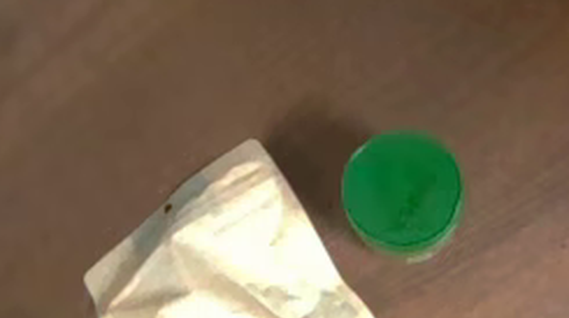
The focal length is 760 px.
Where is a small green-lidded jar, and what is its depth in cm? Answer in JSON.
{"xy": [402, 179], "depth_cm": 41.5}
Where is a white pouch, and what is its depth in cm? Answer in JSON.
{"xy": [217, 279], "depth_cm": 47.1}
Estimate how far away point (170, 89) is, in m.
0.56
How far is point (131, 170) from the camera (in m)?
0.55
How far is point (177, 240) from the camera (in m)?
0.49
